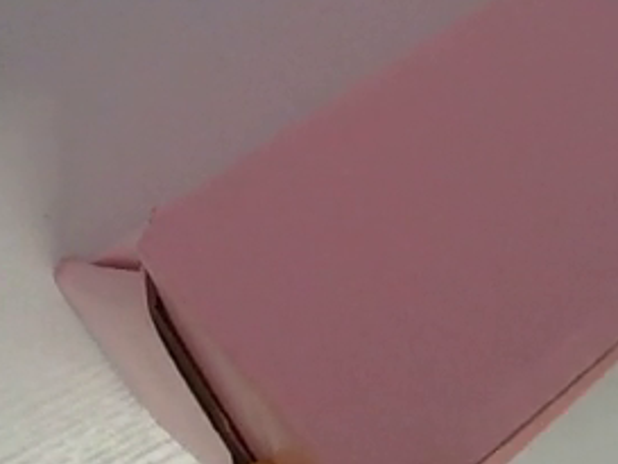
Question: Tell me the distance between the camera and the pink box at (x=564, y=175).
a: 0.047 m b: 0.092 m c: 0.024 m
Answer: b

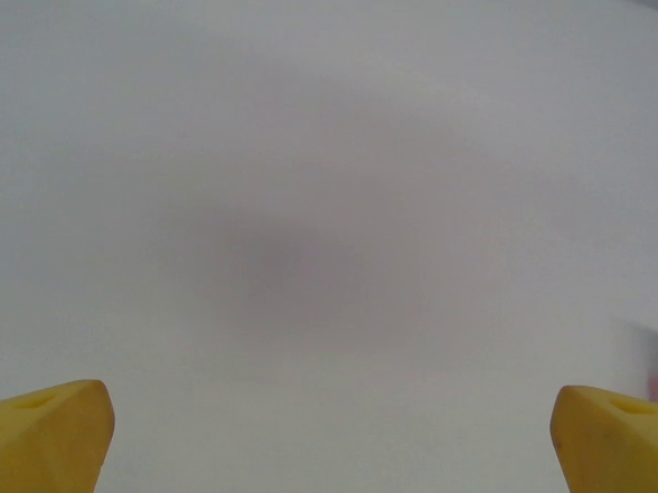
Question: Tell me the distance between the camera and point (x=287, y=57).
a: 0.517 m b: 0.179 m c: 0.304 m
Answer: c

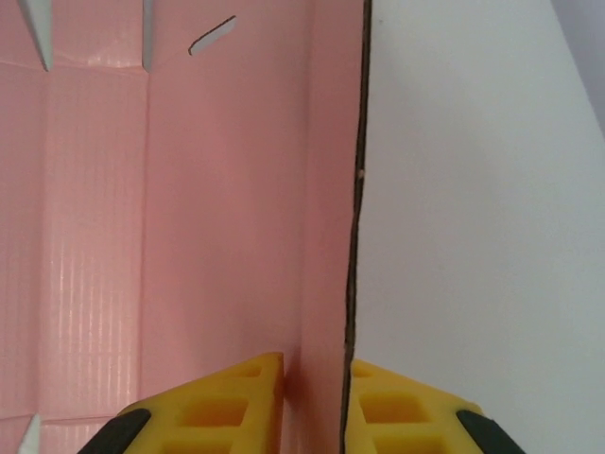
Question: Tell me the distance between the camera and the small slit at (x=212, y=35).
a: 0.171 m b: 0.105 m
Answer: a

